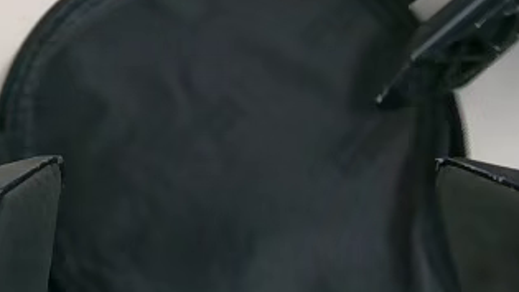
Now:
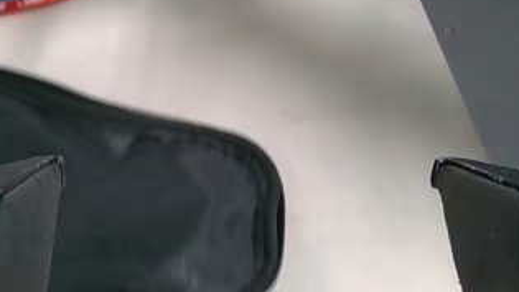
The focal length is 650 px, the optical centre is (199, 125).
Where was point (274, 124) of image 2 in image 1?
out of view
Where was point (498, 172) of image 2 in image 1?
on the gripper
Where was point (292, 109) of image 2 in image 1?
out of view
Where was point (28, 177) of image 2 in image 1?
on the gripper
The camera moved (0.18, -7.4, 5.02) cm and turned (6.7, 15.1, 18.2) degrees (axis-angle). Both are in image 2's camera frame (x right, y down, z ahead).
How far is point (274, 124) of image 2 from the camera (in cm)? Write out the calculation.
Match in image 1: out of view, so can't triangulate
Depth ≈ 33.7 cm
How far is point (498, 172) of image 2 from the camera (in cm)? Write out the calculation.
Match in image 1: it moves with the camera, so can't triangulate
Depth ≈ 9.0 cm
